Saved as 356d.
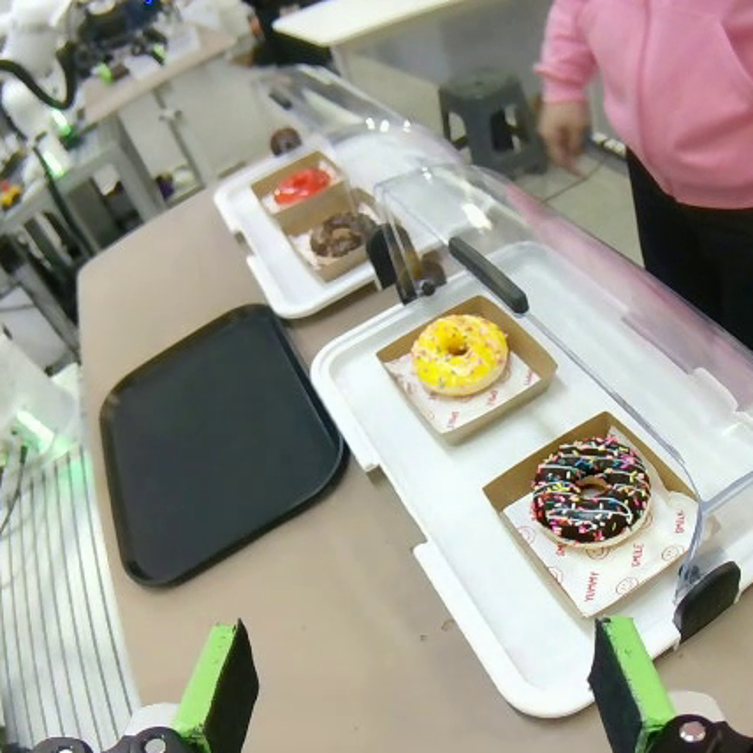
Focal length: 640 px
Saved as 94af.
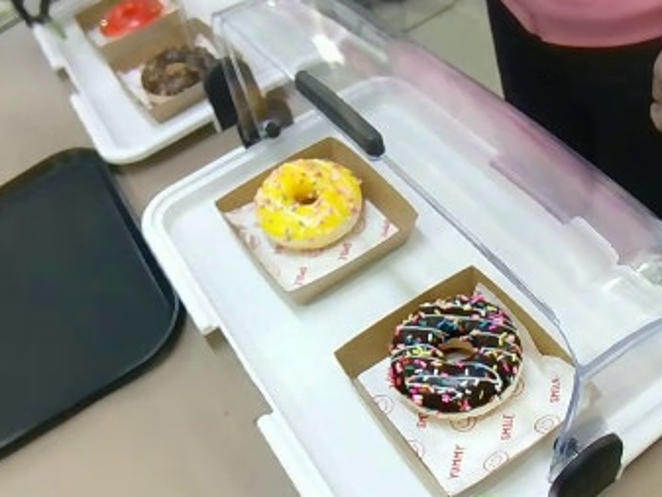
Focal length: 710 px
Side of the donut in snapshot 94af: right.
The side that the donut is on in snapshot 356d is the right.
